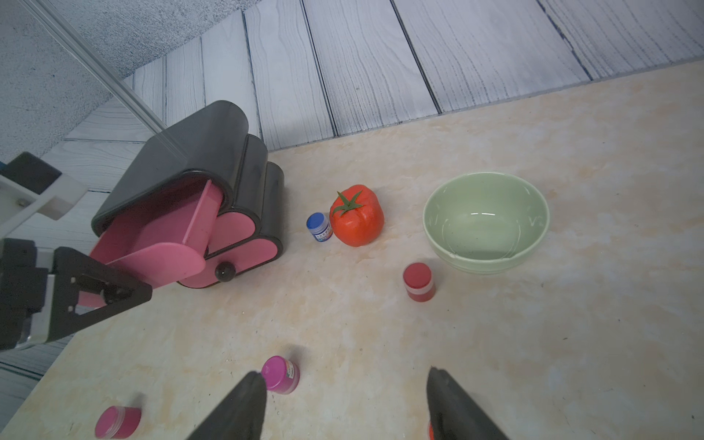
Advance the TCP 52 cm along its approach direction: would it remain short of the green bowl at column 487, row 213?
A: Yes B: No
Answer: B
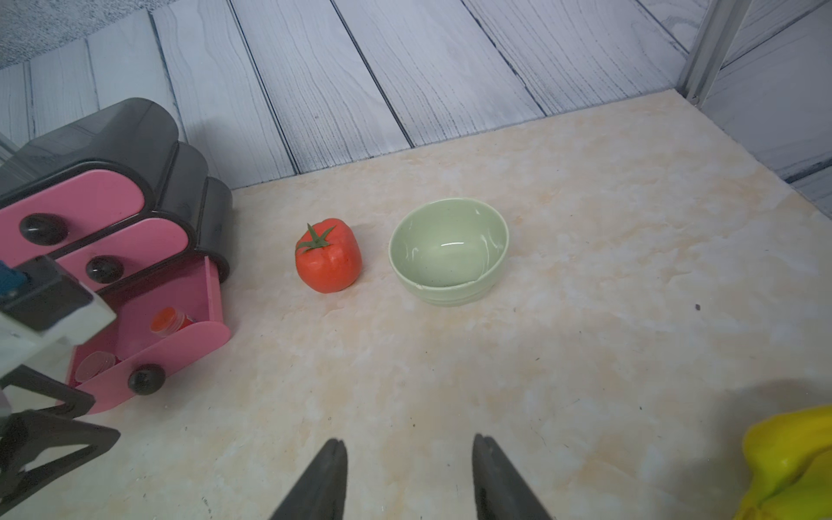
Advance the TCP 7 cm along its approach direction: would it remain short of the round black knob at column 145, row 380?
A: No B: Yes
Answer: B
